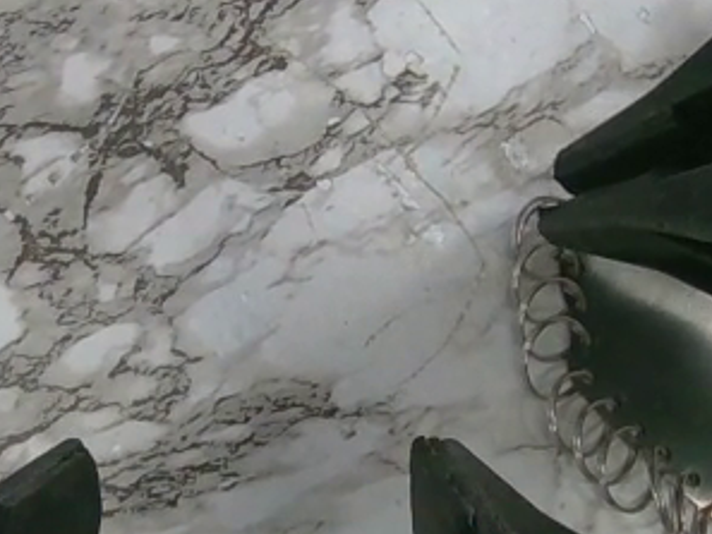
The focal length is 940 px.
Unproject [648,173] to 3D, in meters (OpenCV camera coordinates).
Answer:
(0.058, -0.018, 0.192)

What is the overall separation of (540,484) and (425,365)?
44mm

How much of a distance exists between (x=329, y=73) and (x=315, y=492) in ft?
0.37

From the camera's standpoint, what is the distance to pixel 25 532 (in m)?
0.10

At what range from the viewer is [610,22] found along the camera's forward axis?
276mm

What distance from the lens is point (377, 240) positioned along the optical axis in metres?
0.25

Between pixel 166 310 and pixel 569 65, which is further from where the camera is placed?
pixel 569 65

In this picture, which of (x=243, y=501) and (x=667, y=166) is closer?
(x=667, y=166)

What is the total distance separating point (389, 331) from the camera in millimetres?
248

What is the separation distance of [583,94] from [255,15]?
0.09 meters

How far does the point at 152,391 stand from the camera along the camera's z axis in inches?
9.21

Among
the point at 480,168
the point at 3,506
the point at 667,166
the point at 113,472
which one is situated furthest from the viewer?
the point at 480,168

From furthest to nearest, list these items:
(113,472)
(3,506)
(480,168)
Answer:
(480,168) > (113,472) > (3,506)

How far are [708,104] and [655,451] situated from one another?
0.358 feet

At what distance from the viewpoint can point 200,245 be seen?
9.58 inches

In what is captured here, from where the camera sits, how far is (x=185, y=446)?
23.3cm

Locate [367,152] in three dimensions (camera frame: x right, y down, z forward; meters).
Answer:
(0.003, -0.030, 0.256)

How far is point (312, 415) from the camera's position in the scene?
0.24m

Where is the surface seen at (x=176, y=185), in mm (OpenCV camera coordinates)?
(-47, -21, 245)

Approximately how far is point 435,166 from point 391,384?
6.0cm

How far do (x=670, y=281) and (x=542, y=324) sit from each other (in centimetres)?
3.9

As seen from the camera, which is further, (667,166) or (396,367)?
(396,367)

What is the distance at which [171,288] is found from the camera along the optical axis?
240mm
